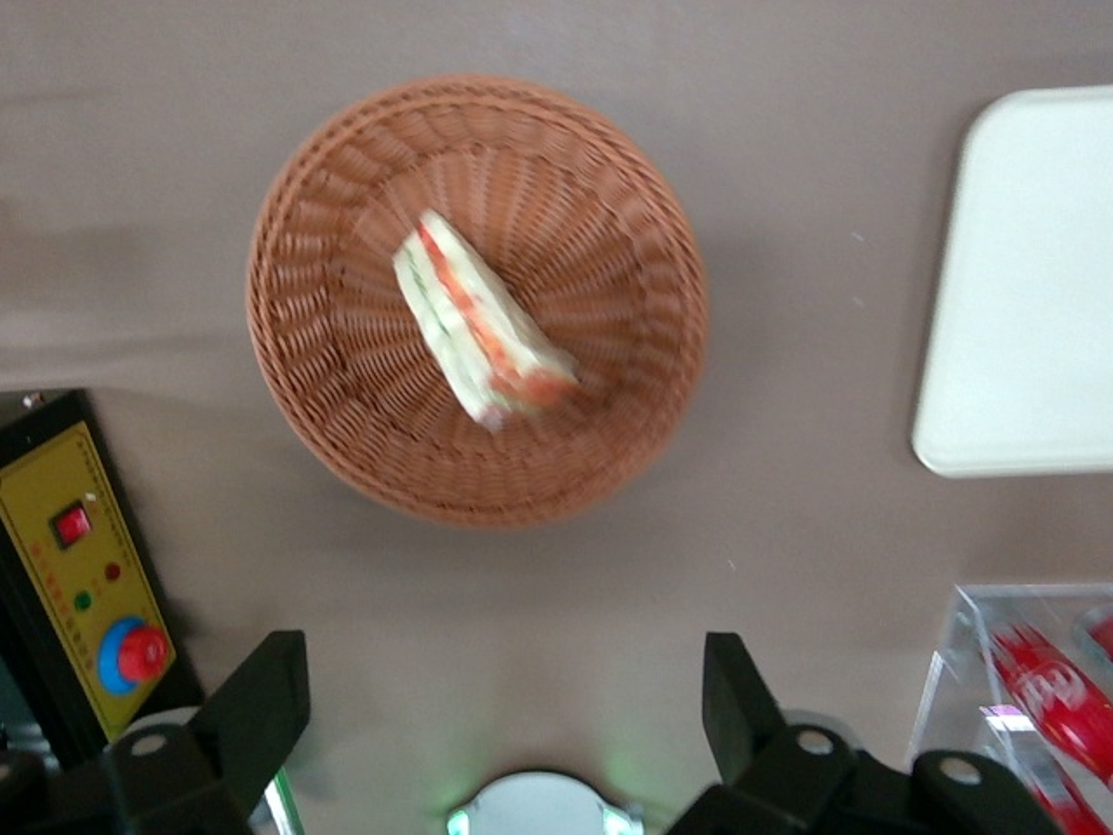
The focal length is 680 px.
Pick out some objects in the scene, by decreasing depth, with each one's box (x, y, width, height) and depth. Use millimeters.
clear plastic bin: [908, 584, 205, 244]; 622 mm
white plastic tray: [913, 85, 200, 392]; 495 mm
yellow black control box: [0, 391, 202, 376]; 489 mm
red soda bottle: [993, 625, 120, 163]; 478 mm
brown wicker basket: [247, 77, 461, 450]; 447 mm
wrapped sandwich: [393, 210, 184, 220]; 371 mm

